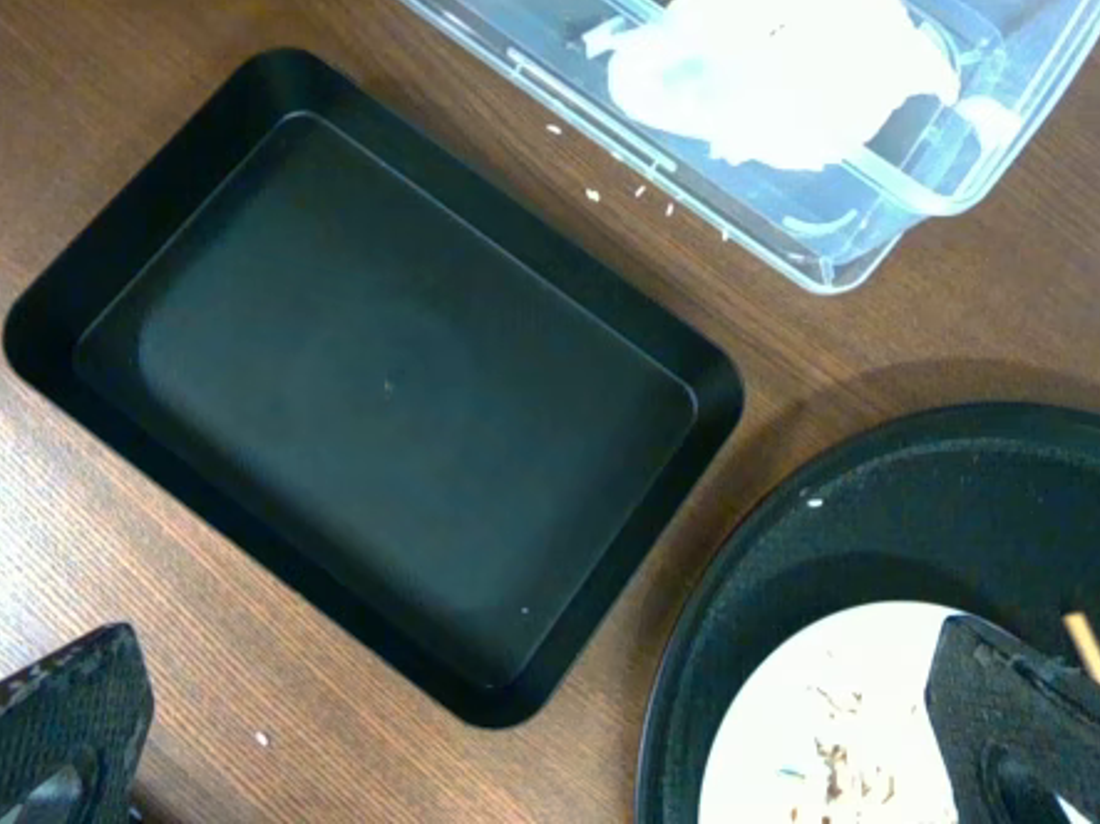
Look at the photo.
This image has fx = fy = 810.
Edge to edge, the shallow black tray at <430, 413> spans eight inches.
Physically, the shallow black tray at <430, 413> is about eleven inches in length.
